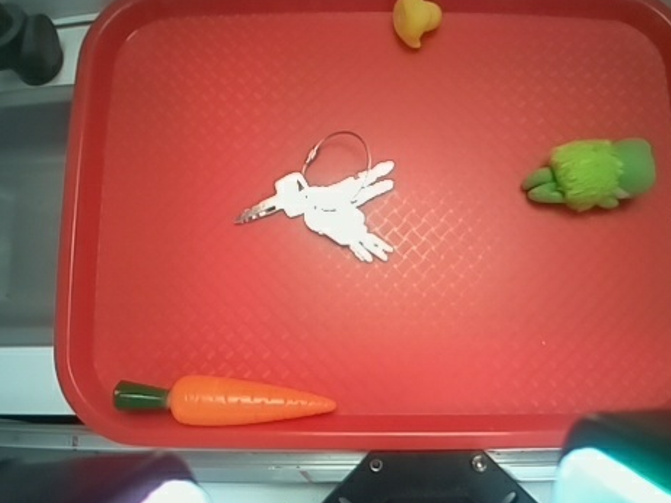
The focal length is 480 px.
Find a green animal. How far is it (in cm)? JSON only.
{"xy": [592, 173], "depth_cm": 27.6}
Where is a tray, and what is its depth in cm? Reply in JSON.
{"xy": [528, 367], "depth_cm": 29.7}
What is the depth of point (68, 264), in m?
0.286
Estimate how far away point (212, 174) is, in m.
0.305
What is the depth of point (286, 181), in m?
0.304
